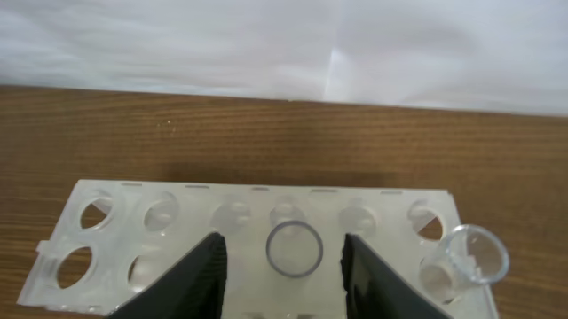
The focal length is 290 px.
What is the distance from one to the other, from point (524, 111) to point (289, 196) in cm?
28.1

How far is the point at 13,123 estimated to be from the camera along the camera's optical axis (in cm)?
27.8

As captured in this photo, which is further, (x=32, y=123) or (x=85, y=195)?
(x=32, y=123)

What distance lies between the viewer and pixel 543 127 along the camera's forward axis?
0.892ft

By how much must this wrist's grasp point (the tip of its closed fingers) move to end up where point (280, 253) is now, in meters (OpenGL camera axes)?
(-0.001, -0.007, -0.019)

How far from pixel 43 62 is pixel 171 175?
0.586ft

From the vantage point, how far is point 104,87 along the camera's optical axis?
0.300m

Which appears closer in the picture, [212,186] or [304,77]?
[212,186]

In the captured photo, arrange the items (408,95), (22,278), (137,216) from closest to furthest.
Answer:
(137,216), (22,278), (408,95)

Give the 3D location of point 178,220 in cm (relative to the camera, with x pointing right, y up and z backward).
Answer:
(-4.5, -2.5, -12.7)

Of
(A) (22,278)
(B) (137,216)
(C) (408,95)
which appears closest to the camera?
(B) (137,216)

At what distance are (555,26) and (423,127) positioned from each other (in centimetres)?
11.1

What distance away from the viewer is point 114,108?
0.944ft

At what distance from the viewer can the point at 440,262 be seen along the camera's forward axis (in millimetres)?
117

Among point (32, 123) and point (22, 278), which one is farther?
point (32, 123)

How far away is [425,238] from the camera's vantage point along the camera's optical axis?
0.414 ft

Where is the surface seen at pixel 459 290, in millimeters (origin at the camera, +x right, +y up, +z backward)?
(69, -50, -113)

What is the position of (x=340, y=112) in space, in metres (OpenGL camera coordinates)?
(0.056, 0.048, -0.283)

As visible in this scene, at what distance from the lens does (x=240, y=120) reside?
0.278 metres

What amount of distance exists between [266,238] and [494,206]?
206 mm

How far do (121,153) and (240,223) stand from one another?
0.617ft

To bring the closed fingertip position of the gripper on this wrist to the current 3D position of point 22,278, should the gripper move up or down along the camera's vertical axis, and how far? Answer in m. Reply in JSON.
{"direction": "down", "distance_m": 0.052}

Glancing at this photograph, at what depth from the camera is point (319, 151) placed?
0.258 metres

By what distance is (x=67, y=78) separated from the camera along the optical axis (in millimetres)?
295

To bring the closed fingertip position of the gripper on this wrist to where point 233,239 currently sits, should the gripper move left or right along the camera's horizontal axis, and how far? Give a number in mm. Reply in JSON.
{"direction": "left", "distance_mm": 21}

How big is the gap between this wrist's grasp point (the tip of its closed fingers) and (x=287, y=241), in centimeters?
2.2

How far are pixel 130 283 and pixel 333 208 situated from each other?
89 mm
